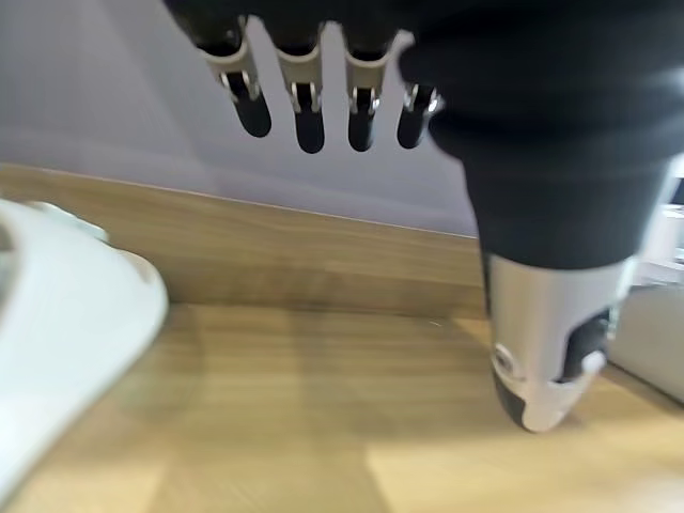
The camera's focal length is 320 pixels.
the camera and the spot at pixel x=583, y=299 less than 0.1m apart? Yes.
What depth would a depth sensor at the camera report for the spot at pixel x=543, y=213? Around 0.06m.
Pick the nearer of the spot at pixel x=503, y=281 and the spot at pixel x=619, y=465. The spot at pixel x=503, y=281.
